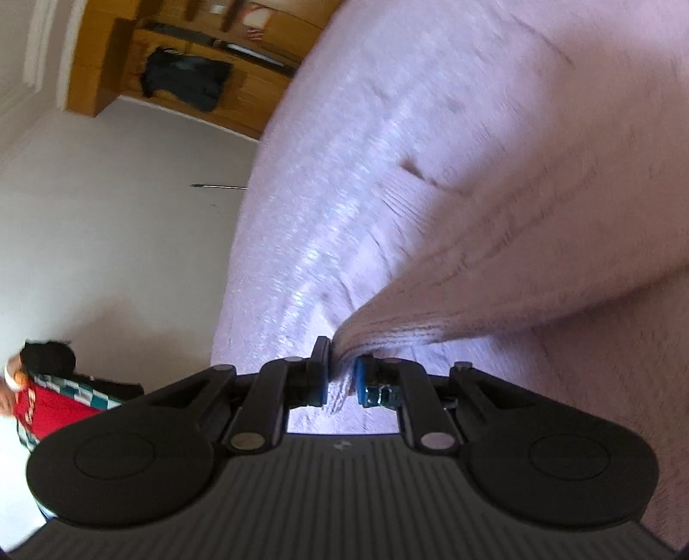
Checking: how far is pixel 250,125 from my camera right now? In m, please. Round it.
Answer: 3.05
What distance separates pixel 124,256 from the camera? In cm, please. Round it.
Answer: 169
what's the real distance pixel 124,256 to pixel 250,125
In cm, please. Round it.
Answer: 201
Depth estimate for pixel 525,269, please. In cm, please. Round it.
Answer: 12
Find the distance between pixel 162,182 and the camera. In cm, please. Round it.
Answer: 219
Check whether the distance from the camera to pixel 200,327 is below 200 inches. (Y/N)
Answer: Y
